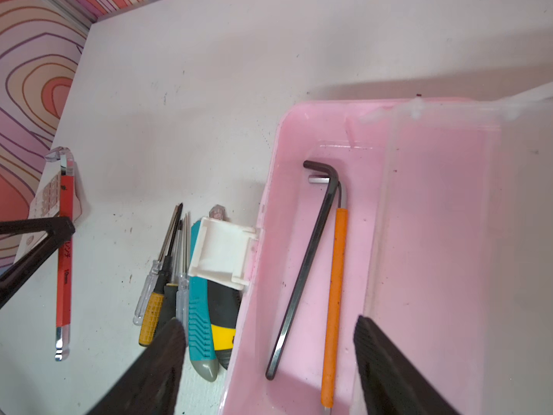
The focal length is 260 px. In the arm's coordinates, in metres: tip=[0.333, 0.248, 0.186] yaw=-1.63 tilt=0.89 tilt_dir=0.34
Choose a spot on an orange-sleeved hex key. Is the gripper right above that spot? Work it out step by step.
Orange-sleeved hex key: at (334, 295)
Where the gripper would land: (340, 299)
Offset right in the image ~ -0.005 m
Offset up in the image ~ 0.004 m
Image right, in the arm's axes = (cos(yaw), sin(yaw)) = (cos(-1.63), sin(-1.63)) = (-0.059, -0.998)
Image up, in the arm's axes = (-sin(yaw), cos(yaw)) = (0.998, -0.059)
Move = offset right * image right + offset up * image up = -0.005 * (-0.059, -0.998) + 0.004 * (0.998, -0.059) = (0.004, 0.005) m
Target = tip + move = (0.333, 0.248) + (0.004, 0.005) = (0.337, 0.253) m
Length of the move = sqrt(0.004**2 + 0.005**2) = 0.006 m
Lined up (within 0.02 m)? 0.006 < 0.02, so yes
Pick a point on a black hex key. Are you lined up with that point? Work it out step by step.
Black hex key: at (306, 259)
Where the gripper would land: (340, 299)
Offset right in the image ~ -0.030 m
Offset up in the image ~ 0.034 m
Image right, in the arm's axes = (cos(yaw), sin(yaw)) = (cos(-1.63), sin(-1.63)) = (-0.059, -0.998)
Image up, in the arm's axes = (-sin(yaw), cos(yaw)) = (0.998, -0.059)
Move = offset right * image right + offset up * image up = -0.030 * (-0.059, -0.998) + 0.034 * (0.998, -0.059) = (0.036, 0.028) m
Target = tip + move = (0.333, 0.248) + (0.036, 0.028) = (0.369, 0.276) m
Length of the move = sqrt(0.036**2 + 0.028**2) = 0.046 m
Lined up (within 0.02 m)? 0.046 >= 0.02, so no
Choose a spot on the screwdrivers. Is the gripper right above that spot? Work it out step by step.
Screwdrivers: at (154, 306)
Where the gripper would land: (340, 299)
Offset right in the image ~ -0.219 m
Offset up in the image ~ -0.012 m
Image right, in the arm's axes = (cos(yaw), sin(yaw)) = (cos(-1.63), sin(-1.63)) = (-0.059, -0.998)
Image up, in the arm's axes = (-sin(yaw), cos(yaw)) = (0.998, -0.059)
Move = offset right * image right + offset up * image up = -0.219 * (-0.059, -0.998) + (-0.012) * (0.998, -0.059) = (0.001, 0.219) m
Target = tip + move = (0.333, 0.248) + (0.001, 0.219) = (0.334, 0.467) m
Length of the move = sqrt(0.001**2 + 0.219**2) = 0.219 m
Lined up (within 0.02 m)? 0.219 >= 0.02, so no
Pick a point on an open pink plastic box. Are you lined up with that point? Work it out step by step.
Open pink plastic box: at (284, 135)
Where the gripper would land: (340, 299)
Offset right in the image ~ -0.027 m
Offset up in the image ~ 0.132 m
Image right, in the arm's axes = (cos(yaw), sin(yaw)) = (cos(-1.63), sin(-1.63)) = (-0.059, -0.998)
Image up, in the arm's axes = (-sin(yaw), cos(yaw)) = (0.998, -0.059)
Move = offset right * image right + offset up * image up = -0.027 * (-0.059, -0.998) + 0.132 * (0.998, -0.059) = (0.133, 0.019) m
Target = tip + move = (0.333, 0.248) + (0.133, 0.019) = (0.466, 0.267) m
Length of the move = sqrt(0.133**2 + 0.019**2) = 0.134 m
Lined up (within 0.02 m)? 0.134 >= 0.02, so no
